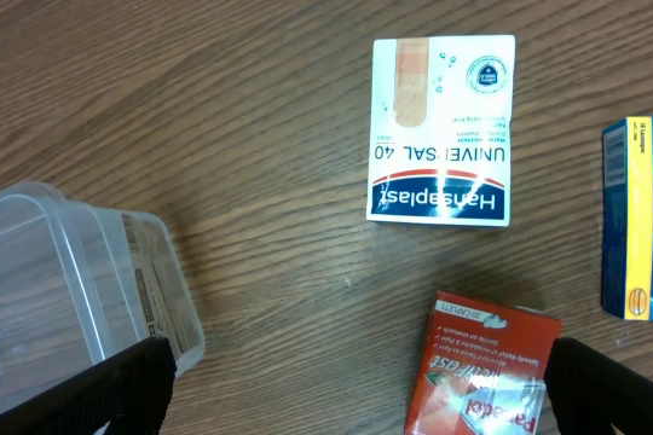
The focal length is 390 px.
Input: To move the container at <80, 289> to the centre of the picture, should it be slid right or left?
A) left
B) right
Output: B) right
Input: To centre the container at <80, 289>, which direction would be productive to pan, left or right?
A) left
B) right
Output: A) left
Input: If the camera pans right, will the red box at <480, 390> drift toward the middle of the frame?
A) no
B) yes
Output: B) yes
